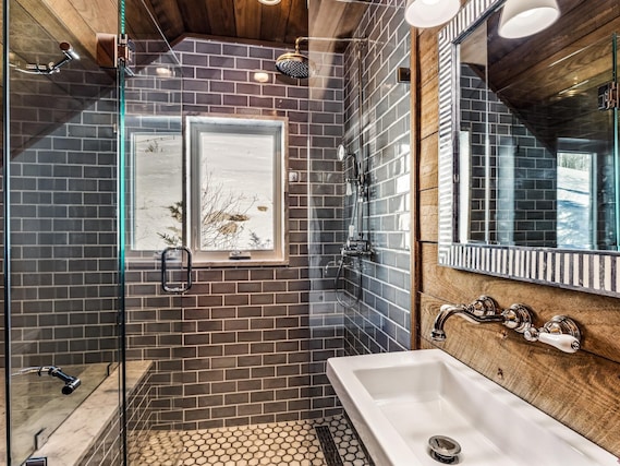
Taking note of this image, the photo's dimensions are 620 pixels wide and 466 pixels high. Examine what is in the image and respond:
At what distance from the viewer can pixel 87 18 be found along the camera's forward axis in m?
1.58

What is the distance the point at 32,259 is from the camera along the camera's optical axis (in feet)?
4.38

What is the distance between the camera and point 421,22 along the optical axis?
1.31m

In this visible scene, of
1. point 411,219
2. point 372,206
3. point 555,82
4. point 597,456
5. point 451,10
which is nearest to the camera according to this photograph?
point 597,456

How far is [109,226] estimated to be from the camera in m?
1.69

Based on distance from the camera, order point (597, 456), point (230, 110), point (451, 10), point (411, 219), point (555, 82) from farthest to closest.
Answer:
point (230, 110)
point (411, 219)
point (451, 10)
point (555, 82)
point (597, 456)

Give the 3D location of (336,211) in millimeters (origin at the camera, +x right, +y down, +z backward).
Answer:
(165, -137, -2159)

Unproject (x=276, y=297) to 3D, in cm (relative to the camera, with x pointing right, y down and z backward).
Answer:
(-25, 47, -252)

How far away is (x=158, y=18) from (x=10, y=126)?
1.39 metres

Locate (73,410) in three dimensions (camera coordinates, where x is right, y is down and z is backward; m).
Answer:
(-1.05, 0.79, -1.52)

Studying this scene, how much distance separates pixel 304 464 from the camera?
205cm

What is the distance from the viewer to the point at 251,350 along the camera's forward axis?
2.50 m

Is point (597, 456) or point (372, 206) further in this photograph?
point (372, 206)

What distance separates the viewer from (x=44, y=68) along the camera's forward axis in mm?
1390

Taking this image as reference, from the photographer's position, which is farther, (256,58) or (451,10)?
(256,58)

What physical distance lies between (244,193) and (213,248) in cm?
47

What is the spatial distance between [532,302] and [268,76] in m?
2.27

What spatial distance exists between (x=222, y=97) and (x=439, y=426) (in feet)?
7.65

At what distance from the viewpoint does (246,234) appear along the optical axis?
2.57m

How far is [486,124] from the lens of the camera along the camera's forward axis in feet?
3.66

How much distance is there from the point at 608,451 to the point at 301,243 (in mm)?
2006

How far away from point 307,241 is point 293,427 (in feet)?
4.34
